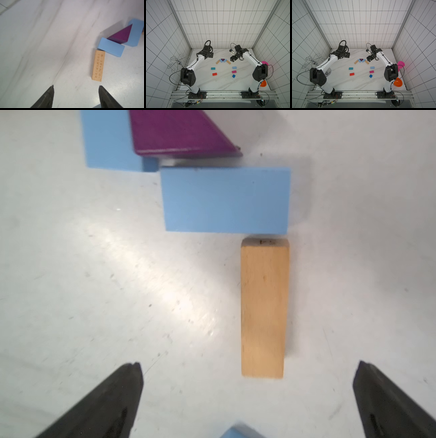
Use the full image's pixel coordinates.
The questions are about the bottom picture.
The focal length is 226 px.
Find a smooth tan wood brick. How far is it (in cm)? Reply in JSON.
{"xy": [263, 307], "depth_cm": 11.5}
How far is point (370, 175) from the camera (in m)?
0.110
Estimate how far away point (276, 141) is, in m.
0.108
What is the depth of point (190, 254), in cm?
12.7
